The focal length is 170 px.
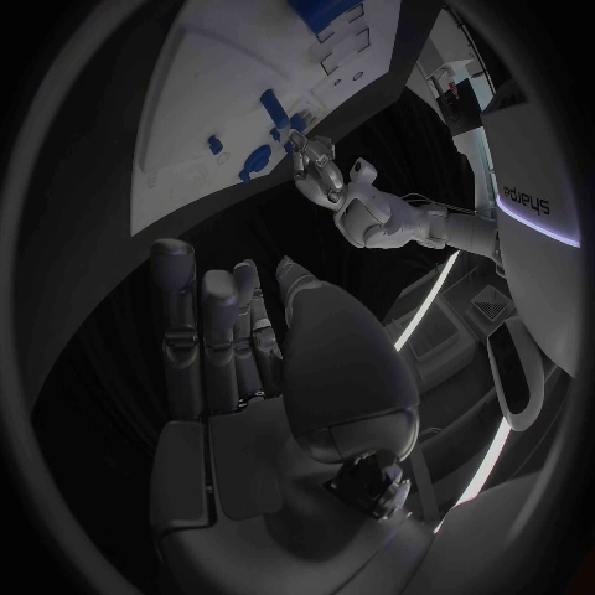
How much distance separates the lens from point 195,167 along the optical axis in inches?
7.14

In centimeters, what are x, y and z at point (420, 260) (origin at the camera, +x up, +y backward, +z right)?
(25.0, -117.7, 110.3)

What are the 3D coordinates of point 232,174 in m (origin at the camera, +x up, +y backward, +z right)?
(0.198, -0.288, -0.121)

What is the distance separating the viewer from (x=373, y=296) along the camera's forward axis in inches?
51.05

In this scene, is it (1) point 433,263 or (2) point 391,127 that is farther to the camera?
(1) point 433,263

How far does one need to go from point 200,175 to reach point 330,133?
1.561 feet

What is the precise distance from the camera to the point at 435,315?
202.3 cm

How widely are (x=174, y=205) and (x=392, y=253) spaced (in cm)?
135.3

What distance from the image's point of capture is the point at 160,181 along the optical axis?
0.144 metres

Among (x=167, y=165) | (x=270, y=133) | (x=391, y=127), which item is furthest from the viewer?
(x=391, y=127)

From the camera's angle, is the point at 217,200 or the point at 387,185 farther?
the point at 387,185

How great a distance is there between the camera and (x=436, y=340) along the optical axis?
185.1 centimetres

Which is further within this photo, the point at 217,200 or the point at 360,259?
the point at 360,259

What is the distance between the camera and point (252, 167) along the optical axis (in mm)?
294

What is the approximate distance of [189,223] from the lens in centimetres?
32.4

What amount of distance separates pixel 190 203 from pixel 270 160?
0.226 metres

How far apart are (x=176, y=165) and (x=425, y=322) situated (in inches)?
116.83

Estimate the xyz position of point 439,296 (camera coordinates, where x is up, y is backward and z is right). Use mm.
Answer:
(4, -2105, 2395)

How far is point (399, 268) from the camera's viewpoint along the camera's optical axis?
1.203m

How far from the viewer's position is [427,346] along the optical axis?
192.2 centimetres

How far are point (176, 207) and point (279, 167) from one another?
37.4cm

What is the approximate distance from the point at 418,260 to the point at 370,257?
50.0 centimetres

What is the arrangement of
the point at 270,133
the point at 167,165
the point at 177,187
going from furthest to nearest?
the point at 270,133 > the point at 177,187 > the point at 167,165
